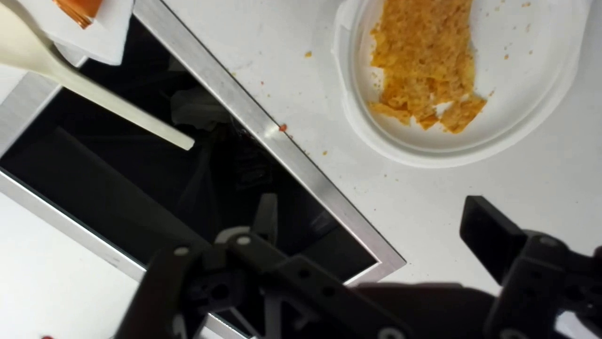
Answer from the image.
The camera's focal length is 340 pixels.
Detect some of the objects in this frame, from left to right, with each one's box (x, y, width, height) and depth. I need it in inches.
white napkin: [18, 0, 116, 65]; 8.0 in
white plastic bowl: [333, 0, 259, 168]; 8.6 in

